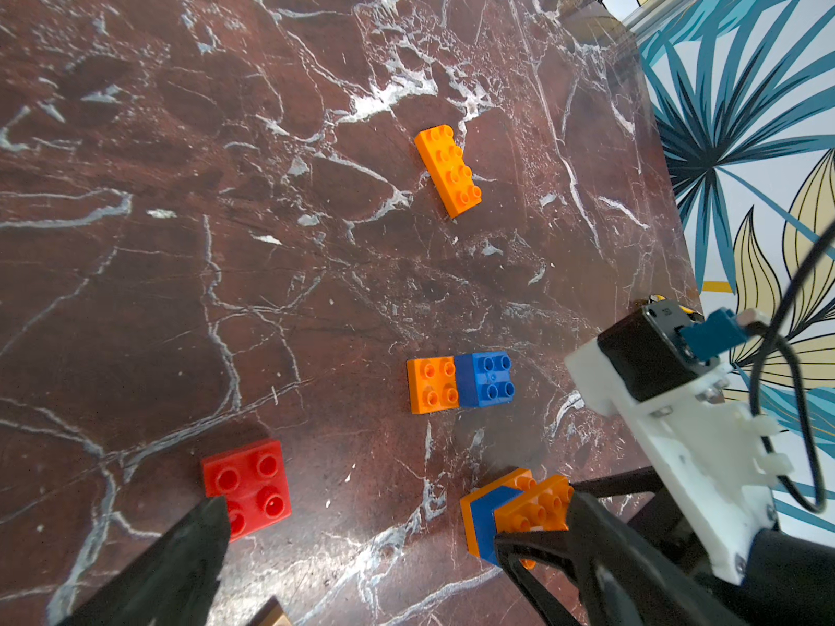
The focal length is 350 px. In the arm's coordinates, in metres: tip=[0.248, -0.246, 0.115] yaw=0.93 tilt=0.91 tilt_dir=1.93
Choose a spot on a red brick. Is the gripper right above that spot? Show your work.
Red brick: at (249, 487)
Going straight down, the gripper lands at: (280, 464)
Gap right in the picture ≈ -0.019 m
Gap up in the picture ≈ -0.005 m
Picture right, in the arm's axes = (cos(yaw), sin(yaw)) = (cos(0.93), sin(0.93)) = (0.598, 0.802)
Picture up, in the arm's axes = (-sin(yaw), cos(yaw)) = (-0.802, 0.598)
Move = gap right · picture right + gap up · picture up = -0.019 · (0.598, 0.802) + (-0.005) · (-0.802, 0.598) = (-0.007, -0.018) m
New position = tip + move = (0.248, -0.246) + (-0.007, -0.018) = (0.241, -0.264) m
Distance to move = √((-0.007)² + (-0.018)²) = 0.019 m
Lined up (within 0.02 m)? 0.019 < 0.02, so yes
